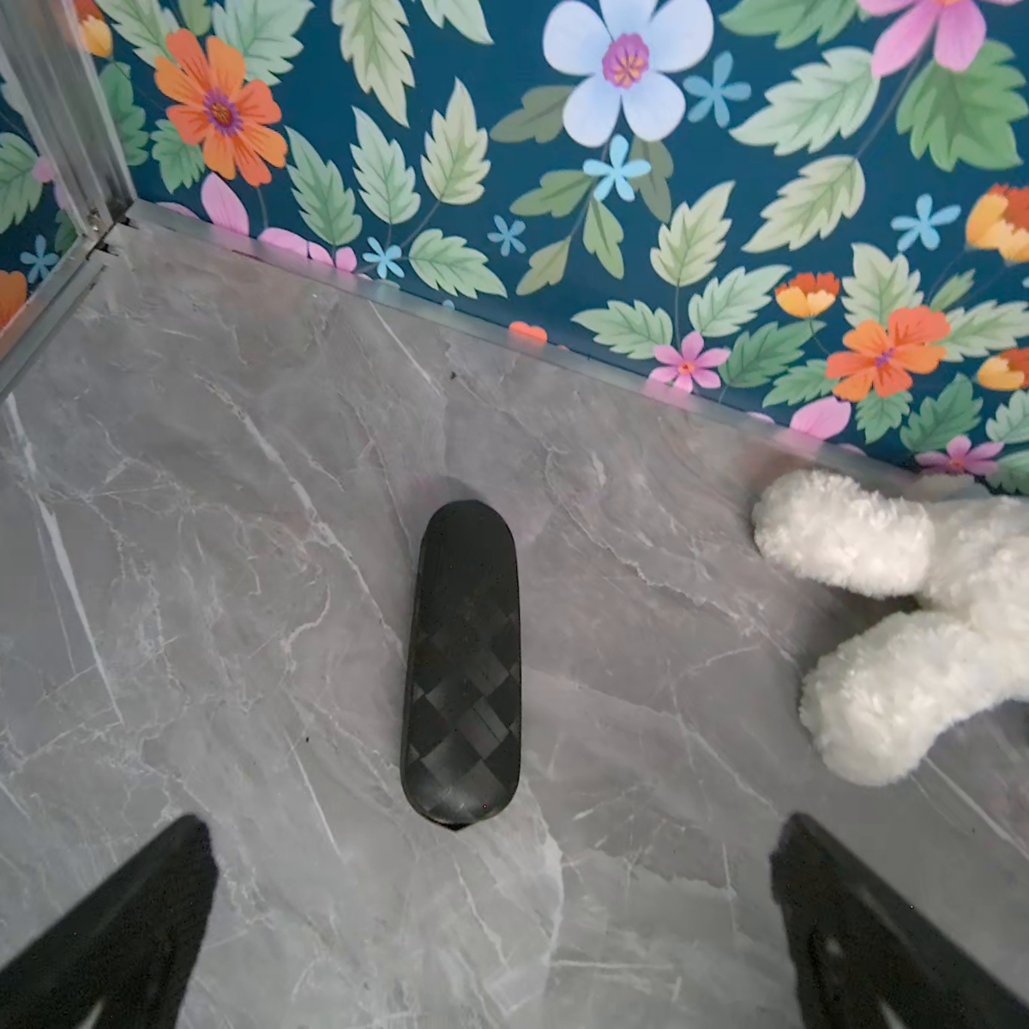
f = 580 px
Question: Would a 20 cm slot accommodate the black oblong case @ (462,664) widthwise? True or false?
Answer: True.

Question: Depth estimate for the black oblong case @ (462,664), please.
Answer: 29.8 cm.

